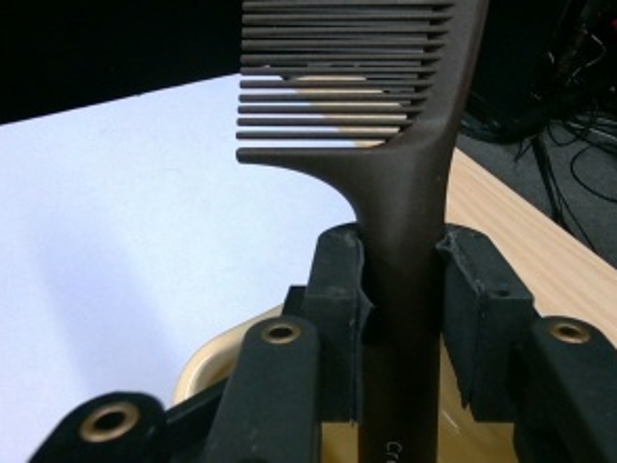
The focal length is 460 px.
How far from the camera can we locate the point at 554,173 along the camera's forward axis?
1.34 metres

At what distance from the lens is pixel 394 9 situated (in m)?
0.08

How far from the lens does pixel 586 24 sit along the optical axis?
52.60 inches

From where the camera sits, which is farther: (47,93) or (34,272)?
(47,93)

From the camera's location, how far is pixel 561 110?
1.46m

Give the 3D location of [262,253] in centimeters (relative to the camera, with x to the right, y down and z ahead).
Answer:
(-2.7, 1.3, 28.2)

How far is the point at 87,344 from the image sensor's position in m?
0.24

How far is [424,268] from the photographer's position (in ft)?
0.27

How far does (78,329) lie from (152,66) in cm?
46.7

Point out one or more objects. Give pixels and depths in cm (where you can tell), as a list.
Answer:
- cup (222, 356)
- dark brown comb (394, 194): 7.9 cm

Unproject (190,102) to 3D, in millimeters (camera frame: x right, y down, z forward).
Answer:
(-96, -107, 392)

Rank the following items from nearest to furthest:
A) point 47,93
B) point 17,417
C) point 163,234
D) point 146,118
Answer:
point 17,417
point 163,234
point 146,118
point 47,93

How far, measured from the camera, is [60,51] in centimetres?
55.9

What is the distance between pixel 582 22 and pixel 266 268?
152.8cm

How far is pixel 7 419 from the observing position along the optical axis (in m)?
0.21

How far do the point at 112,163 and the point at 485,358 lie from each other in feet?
1.04

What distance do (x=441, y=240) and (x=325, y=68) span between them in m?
0.04

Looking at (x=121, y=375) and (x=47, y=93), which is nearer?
(x=121, y=375)
